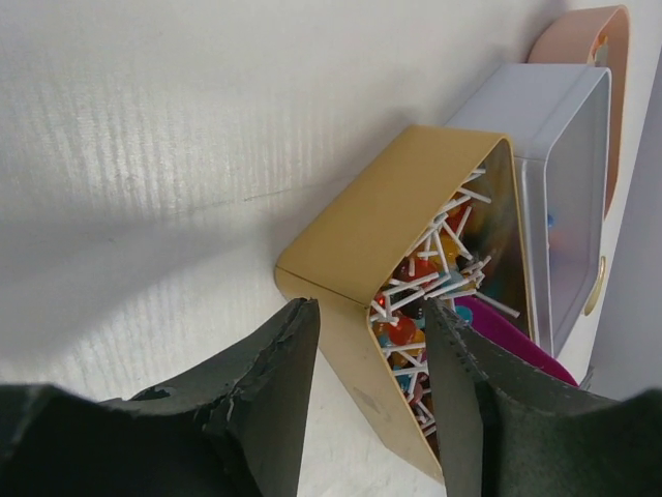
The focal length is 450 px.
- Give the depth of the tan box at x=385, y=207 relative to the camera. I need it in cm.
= 18.1
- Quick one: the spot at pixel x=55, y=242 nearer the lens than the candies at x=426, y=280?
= yes
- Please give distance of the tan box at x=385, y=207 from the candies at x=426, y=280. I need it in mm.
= 67
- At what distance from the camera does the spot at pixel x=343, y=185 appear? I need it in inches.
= 7.9
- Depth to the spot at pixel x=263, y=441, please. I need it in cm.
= 8.1
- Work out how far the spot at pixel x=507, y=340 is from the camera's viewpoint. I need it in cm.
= 24.6
